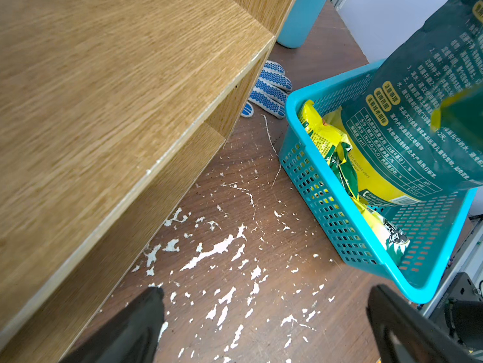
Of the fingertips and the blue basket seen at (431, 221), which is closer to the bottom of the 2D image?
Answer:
the fingertips
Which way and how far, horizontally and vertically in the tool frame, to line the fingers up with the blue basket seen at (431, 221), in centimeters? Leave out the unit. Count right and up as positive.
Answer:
(25.4, -11.9)
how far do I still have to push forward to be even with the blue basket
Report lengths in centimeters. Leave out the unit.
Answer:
19.9
